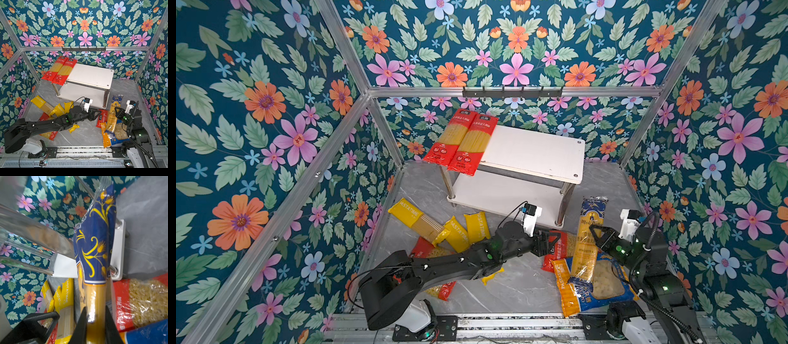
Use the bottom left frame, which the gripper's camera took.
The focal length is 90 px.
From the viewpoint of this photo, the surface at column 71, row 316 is 0.43m away.
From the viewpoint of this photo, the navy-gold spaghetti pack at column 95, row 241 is 0.07m away.
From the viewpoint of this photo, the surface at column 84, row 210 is 0.59m away.
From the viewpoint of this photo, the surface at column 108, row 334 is 0.06m away.
